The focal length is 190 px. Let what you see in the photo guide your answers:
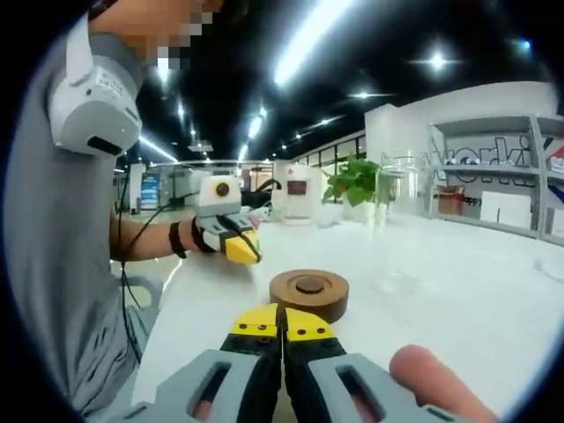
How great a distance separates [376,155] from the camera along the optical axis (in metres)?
3.061

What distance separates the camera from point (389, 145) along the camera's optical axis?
2737 millimetres

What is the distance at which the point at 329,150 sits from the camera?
5.374 m

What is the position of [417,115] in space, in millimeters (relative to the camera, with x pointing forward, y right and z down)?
(2213, 2118, -1688)

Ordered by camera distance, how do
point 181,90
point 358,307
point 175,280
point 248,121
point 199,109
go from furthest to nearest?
point 248,121
point 199,109
point 181,90
point 175,280
point 358,307

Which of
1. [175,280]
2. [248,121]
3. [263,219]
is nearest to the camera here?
[175,280]

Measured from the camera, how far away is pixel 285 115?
374.6 cm

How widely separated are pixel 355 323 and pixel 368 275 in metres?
0.118

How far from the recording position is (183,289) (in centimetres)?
18.2

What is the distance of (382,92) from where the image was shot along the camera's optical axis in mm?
2489

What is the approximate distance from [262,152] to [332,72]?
3.851 metres

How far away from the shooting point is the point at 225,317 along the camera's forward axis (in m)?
0.144

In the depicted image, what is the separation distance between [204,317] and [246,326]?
0.088 metres

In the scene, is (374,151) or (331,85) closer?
(331,85)

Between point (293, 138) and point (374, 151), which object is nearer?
point (374, 151)

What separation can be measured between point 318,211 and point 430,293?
1.879ft

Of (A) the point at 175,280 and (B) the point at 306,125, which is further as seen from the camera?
(B) the point at 306,125

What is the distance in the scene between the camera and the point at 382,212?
0.204 meters

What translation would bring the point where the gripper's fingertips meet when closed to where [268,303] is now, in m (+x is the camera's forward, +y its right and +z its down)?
(0.048, -0.033, 0.032)

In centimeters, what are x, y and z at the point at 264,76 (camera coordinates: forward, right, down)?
(231.6, -39.1, -223.8)

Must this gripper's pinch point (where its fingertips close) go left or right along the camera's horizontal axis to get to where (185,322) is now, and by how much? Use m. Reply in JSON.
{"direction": "left", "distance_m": 0.102}

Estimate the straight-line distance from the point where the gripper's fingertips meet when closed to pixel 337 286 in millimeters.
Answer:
53

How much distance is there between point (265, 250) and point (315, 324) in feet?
0.904

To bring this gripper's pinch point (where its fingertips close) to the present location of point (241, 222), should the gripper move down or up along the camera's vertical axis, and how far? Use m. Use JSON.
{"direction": "up", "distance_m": 0.048}

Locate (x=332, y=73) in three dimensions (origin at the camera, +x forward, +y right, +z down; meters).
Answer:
(2.246, 0.682, -2.277)

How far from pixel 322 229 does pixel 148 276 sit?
0.509 meters

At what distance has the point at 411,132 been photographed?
2407mm
